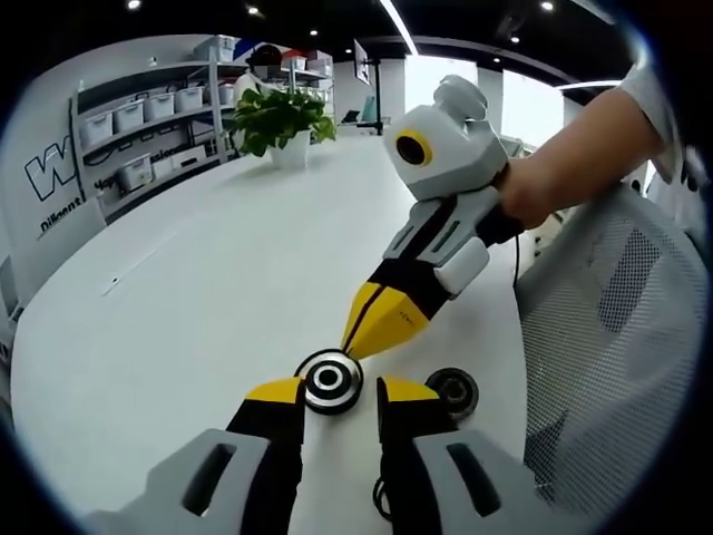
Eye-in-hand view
Find the depth of the surface at 252,314. Give it in cm. Return JSON.
=> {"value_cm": 22.2}
In this picture, how far from the camera is the surface at 448,116 in cm? Return JSON.
=> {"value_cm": 11.2}
I'm wondering how far the surface at 470,341 is from the surface at 208,128. Give it in cm. Return JSON.
=> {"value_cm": 311.3}
Distance of the surface at 343,464 from the lens in cm? Return JSON.
=> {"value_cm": 11.6}
Need to know the nearer one: the surface at 208,128 or the surface at 470,341. Return JSON.
=> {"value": "surface at 470,341"}
